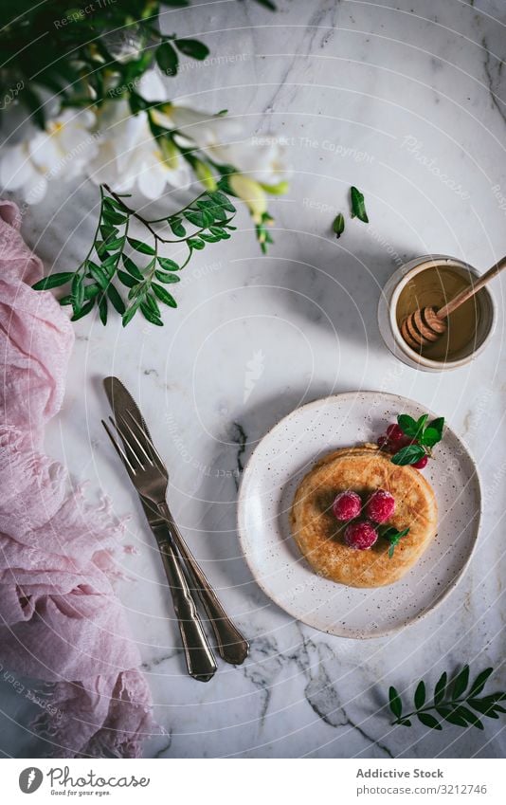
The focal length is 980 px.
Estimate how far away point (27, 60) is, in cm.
56.1
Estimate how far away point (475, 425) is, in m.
0.68
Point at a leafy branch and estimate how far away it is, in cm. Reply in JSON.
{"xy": [128, 265], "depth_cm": 64.4}
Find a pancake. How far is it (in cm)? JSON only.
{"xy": [330, 530], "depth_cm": 65.3}
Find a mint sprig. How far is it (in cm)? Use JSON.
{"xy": [418, 437], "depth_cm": 64.7}
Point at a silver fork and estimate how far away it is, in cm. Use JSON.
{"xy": [169, 556], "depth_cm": 67.4}
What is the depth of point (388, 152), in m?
0.67
